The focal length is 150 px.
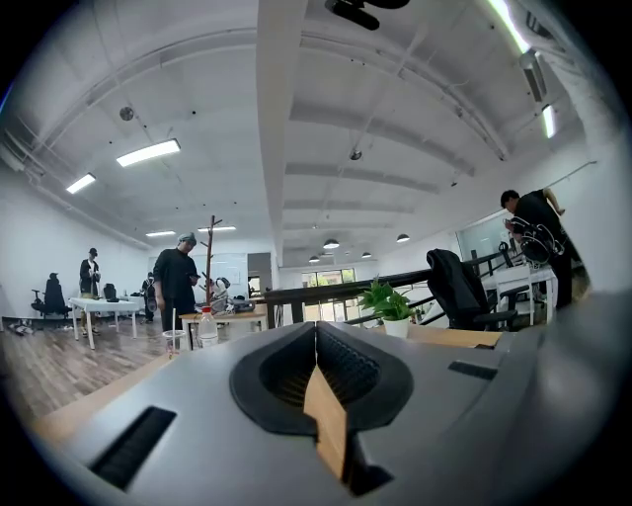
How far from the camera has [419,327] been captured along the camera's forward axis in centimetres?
62.1

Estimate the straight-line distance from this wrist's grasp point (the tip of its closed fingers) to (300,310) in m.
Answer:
0.766

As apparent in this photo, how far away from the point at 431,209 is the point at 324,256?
5.630 m

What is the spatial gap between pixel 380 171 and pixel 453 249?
499.1cm

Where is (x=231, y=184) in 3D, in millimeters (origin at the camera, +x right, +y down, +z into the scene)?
(-2313, -1840, 3579)

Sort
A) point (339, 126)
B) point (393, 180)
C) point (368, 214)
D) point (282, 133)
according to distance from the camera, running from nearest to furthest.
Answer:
point (282, 133)
point (339, 126)
point (393, 180)
point (368, 214)

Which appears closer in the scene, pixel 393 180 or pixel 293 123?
pixel 293 123

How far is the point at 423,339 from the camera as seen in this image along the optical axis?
494 mm

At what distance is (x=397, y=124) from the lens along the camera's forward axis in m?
2.245

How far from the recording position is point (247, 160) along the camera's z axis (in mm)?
2928

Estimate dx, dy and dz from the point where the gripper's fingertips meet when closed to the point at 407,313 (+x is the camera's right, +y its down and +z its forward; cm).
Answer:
(37.2, 20.7, 43.1)

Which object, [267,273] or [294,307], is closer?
[294,307]

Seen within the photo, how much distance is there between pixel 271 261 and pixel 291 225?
1.779 meters

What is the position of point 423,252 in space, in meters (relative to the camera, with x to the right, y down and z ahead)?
(5.226, 0.053, 6.402)

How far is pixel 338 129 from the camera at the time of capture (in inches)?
98.48

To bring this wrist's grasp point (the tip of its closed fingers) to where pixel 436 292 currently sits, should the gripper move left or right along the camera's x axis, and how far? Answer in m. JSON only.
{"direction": "right", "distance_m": 0.880}

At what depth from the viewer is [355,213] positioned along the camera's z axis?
6.023 metres

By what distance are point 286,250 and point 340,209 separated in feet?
11.781

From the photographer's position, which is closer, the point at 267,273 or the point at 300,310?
the point at 300,310

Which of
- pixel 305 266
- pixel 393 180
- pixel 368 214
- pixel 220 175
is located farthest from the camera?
pixel 305 266

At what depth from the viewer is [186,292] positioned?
1517 mm

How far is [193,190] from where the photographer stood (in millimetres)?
3366

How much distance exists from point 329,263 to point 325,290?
272.19 inches

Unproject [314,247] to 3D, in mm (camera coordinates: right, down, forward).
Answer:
(-85, -205, 7895)

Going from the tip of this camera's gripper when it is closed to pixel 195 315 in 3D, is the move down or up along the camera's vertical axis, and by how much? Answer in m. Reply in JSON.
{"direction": "down", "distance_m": 0.711}

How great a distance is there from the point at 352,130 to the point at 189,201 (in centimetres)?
494.5

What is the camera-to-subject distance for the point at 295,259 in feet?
24.852
